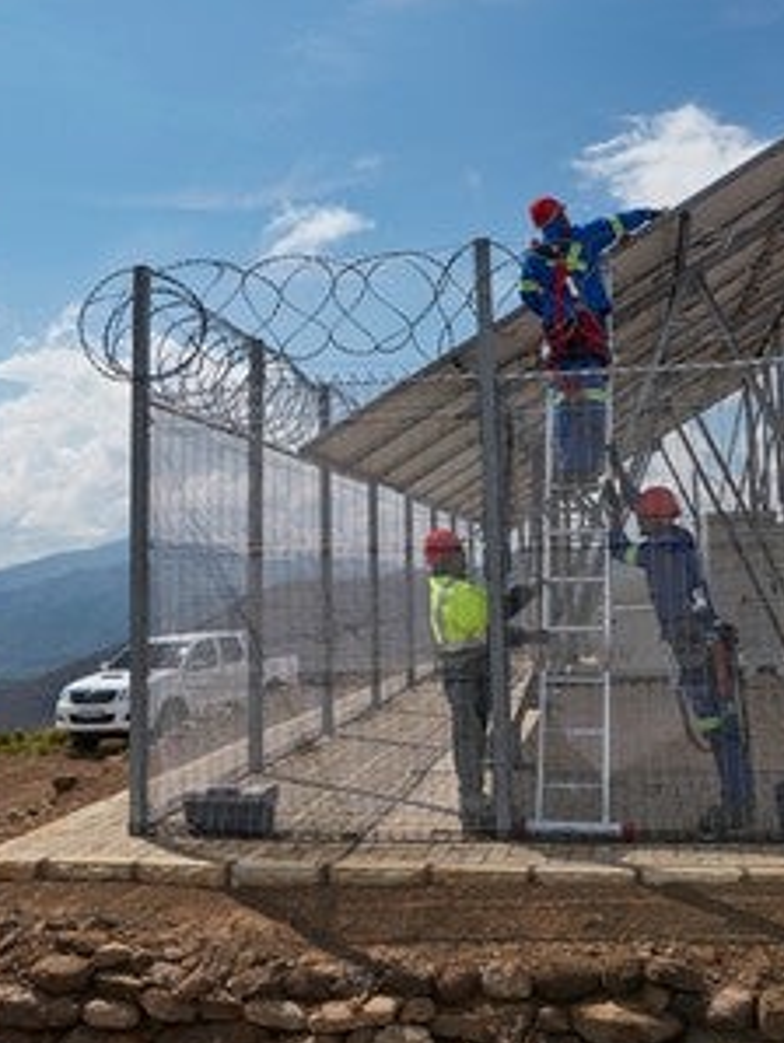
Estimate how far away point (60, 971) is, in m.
6.262
